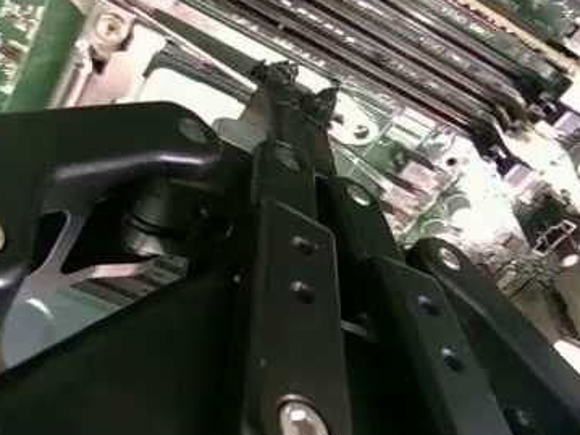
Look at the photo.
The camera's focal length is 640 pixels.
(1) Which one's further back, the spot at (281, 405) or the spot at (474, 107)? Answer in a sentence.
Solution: Between the spot at (281, 405) and the spot at (474, 107), the more distant from the lens is the spot at (474, 107).
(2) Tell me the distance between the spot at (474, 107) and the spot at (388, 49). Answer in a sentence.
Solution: In the real scene, the spot at (474, 107) and the spot at (388, 49) are separated by 0.034 meters, point to point.
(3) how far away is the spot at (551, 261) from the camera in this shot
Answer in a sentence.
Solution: The range from the camera to the spot at (551, 261) is 0.238 meters.
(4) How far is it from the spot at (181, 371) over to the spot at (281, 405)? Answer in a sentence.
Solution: The distance of the spot at (181, 371) from the spot at (281, 405) is about 0.013 meters.
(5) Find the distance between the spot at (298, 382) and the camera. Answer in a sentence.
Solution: From the viewpoint of this photo, the spot at (298, 382) is 0.070 meters away.
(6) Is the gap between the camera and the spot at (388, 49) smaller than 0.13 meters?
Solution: nope
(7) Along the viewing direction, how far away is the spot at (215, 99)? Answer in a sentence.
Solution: Measured from the camera, the spot at (215, 99) is 0.184 meters away.
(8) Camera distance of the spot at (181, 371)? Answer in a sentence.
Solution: In camera coordinates, the spot at (181, 371) has a depth of 0.073 meters.
